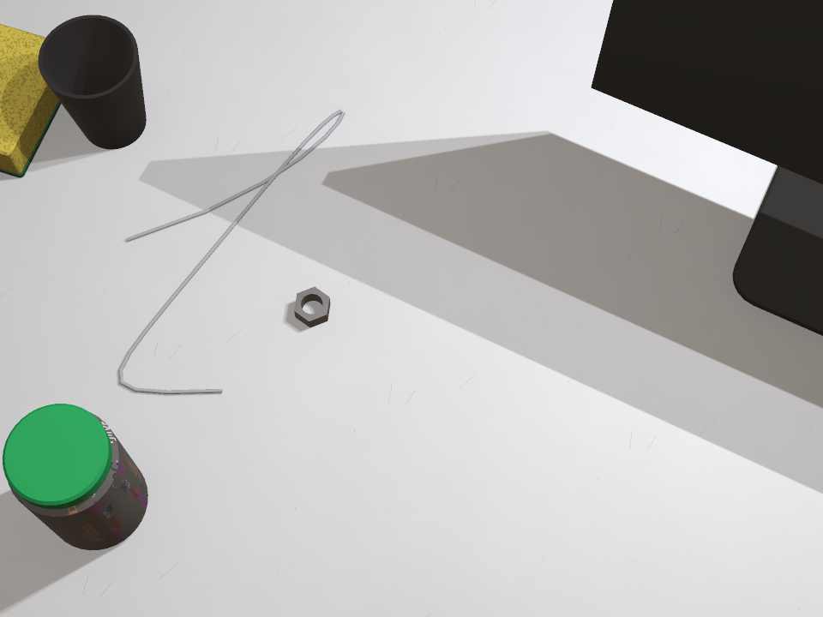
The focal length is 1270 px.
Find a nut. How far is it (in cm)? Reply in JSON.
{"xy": [309, 297], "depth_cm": 98.7}
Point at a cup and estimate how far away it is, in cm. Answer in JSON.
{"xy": [94, 69], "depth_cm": 103.0}
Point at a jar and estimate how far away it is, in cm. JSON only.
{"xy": [75, 476], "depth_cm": 80.5}
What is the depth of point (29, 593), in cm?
90.5
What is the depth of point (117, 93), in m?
0.963
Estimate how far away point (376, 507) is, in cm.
93.1
